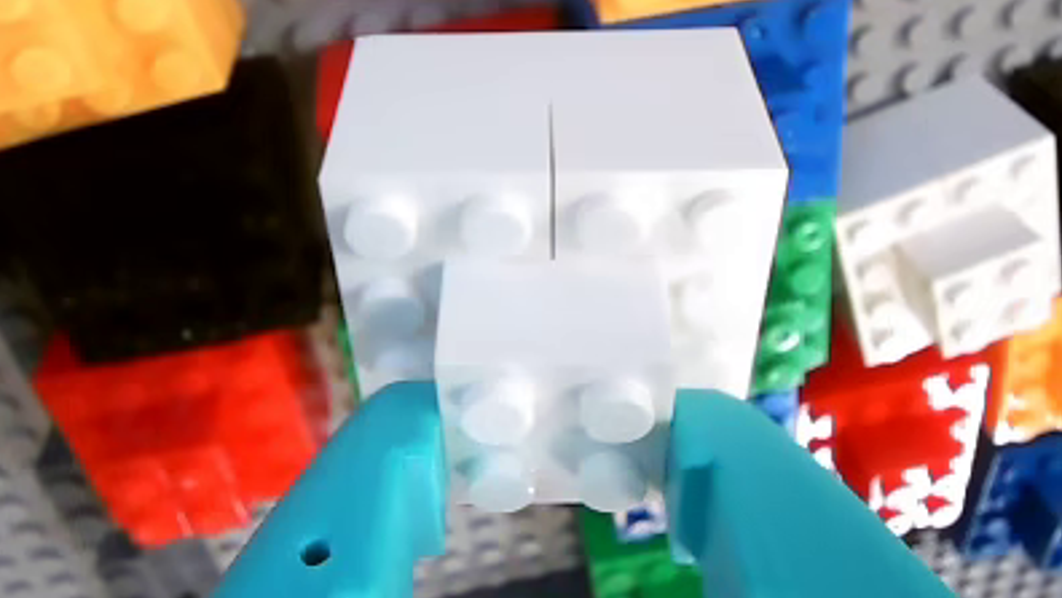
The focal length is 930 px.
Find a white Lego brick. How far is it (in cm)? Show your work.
Pixel: (923, 207)
Edge pixels: (837, 232), (1058, 205)
Span in pixels = √((1058 - 837)² + (232 - 205)²) = 223 px
Actual span ≈ 3.1 cm
Distance from the camera = focal length × actual span / span in pixels = 930 × 3.1 / 223 = 12.9 cm
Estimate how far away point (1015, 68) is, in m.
0.138
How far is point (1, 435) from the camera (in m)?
0.147
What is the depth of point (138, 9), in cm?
9.2
